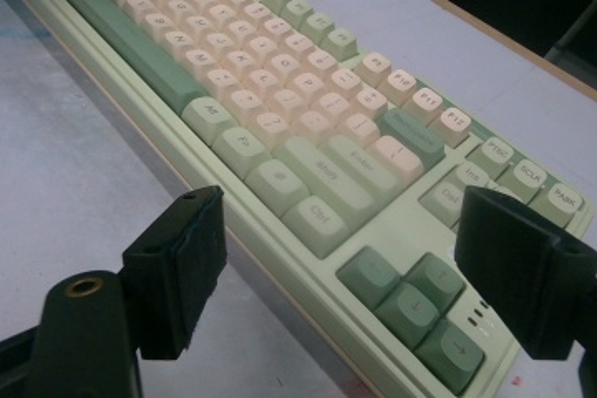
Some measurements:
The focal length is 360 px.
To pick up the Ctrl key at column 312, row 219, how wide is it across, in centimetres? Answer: 2.2 cm or so.
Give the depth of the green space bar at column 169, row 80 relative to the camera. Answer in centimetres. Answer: I'd estimate 16.9 cm.
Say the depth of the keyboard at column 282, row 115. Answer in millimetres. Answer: About 176 mm from the camera.
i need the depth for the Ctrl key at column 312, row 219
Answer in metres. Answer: Estimated at 0.139 m.
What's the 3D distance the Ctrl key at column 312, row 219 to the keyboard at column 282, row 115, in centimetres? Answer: The distance is about 6.3 cm.
